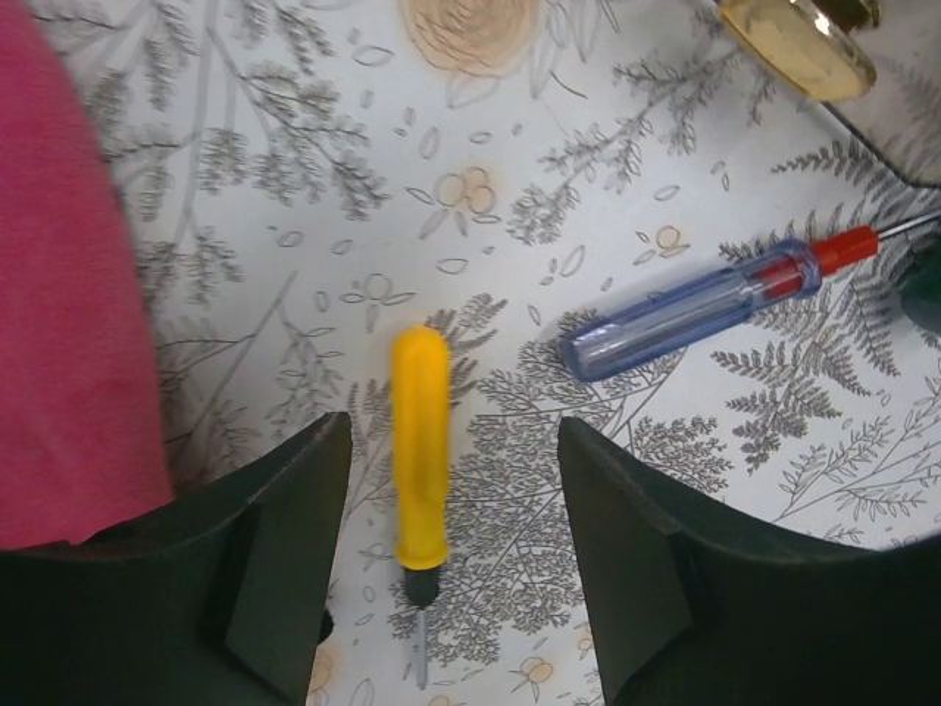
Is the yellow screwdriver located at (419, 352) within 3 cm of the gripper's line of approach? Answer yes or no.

Yes

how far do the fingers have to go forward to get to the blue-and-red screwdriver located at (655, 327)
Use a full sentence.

The remaining forward travel before the fingers are even with the blue-and-red screwdriver located at (655, 327) is 3.8 cm.

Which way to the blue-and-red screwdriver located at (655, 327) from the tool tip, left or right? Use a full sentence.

Aligning the TCP with the blue-and-red screwdriver located at (655, 327) requires a shift to the right.

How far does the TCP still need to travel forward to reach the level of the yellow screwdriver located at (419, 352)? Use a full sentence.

Counting only the direction the gripper points, the yellow screwdriver located at (419, 352) is ahead of the jaw tips by 2.9 cm.

